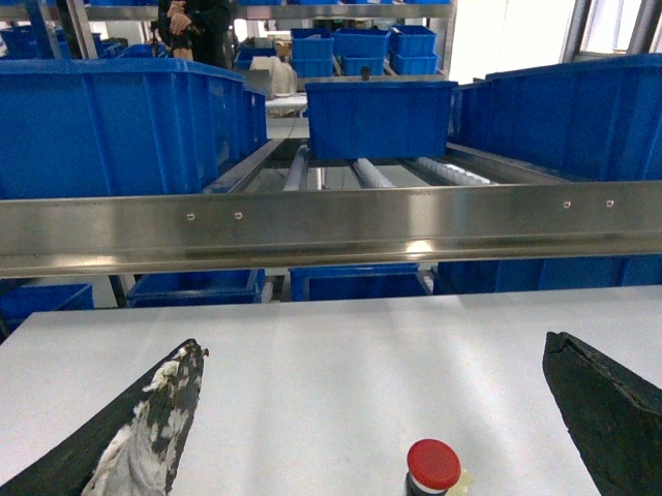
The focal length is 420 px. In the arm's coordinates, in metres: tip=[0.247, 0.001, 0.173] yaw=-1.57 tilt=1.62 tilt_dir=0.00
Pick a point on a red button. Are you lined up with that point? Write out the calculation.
Red button: at (433, 466)
Spot straight below the gripper: below the picture
Gap right in the picture ≈ 0.058 m
Gap up in the picture ≈ 0.110 m
Picture right, in the arm's axes = (cos(yaw), sin(yaw)) = (cos(-1.57), sin(-1.57)) = (0.001, -1.000)
Picture up, in the arm's axes = (-sin(yaw), cos(yaw)) = (1.000, 0.001)
Move = gap right × picture right + gap up × picture up = 0.058 × (0.001, -1.000) + 0.110 × (1.000, 0.001) = (0.110, -0.058) m
Goal = tip + move = (0.247, 0.001) + (0.110, -0.058) = (0.357, -0.057) m
Distance to move = √(0.110² + (-0.058)²) = 0.124 m
Lined up (within 0.02 m)? 0.124 ≥ 0.02, so no
